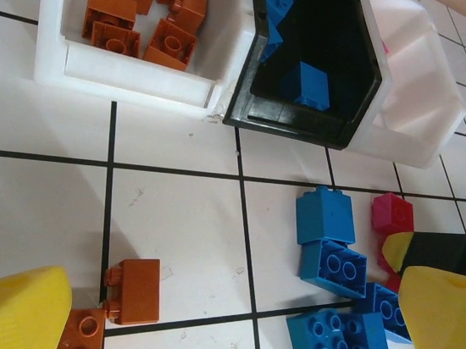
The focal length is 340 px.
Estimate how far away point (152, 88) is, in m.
0.214
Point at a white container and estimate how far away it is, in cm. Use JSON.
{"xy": [415, 112], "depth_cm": 36.1}
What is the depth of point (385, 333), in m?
0.238
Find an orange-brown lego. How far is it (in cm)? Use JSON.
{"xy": [133, 279], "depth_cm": 17.2}
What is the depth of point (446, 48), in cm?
56.6
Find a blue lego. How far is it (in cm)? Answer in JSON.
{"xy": [330, 267], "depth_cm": 25.6}
